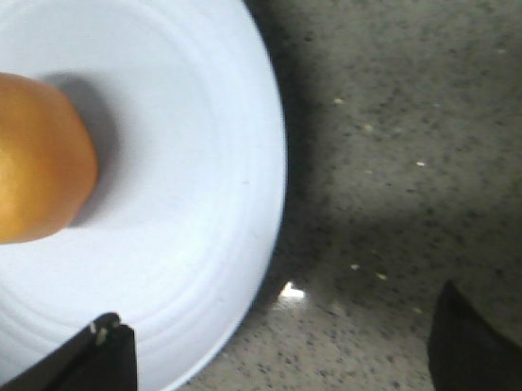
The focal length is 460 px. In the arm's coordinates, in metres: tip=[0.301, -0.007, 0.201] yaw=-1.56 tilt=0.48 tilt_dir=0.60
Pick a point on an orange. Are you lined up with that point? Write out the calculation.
Orange: pixel (32, 150)
Going straight down, the gripper lands at: (337, 294)
Offset right in the image ~ -0.107 m
Offset up in the image ~ 0.061 m
Image right, in the arm's axes = (cos(yaw), sin(yaw)) = (cos(-1.56), sin(-1.56)) = (0.011, -1.000)
Image up, in the arm's axes = (-sin(yaw), cos(yaw)) = (1.000, 0.011)
Move = offset right * image right + offset up * image up = -0.107 * (0.011, -1.000) + 0.061 * (1.000, 0.011) = (0.060, 0.108) m
Target = tip + move = (0.301, -0.007) + (0.060, 0.108) = (0.361, 0.101) m
Distance to move = sqrt(0.060**2 + 0.108**2) = 0.124 m
Lined up (within 0.02 m)? 0.124 >= 0.02, so no
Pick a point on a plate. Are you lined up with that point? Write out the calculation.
Plate: pixel (169, 80)
Going straight down, the gripper lands at: (337, 294)
Offset right in the image ~ -0.076 m
Offset up in the image ~ 0.100 m
Image right, in the arm's axes = (cos(yaw), sin(yaw)) = (cos(-1.56), sin(-1.56)) = (0.011, -1.000)
Image up, in the arm's axes = (-sin(yaw), cos(yaw)) = (1.000, 0.011)
Move = offset right * image right + offset up * image up = -0.076 * (0.011, -1.000) + 0.100 * (1.000, 0.011) = (0.099, 0.077) m
Target = tip + move = (0.301, -0.007) + (0.099, 0.077) = (0.400, 0.070) m
Distance to move = sqrt(0.099**2 + 0.077**2) = 0.125 m
Lined up (within 0.02 m)? 0.125 >= 0.02, so no
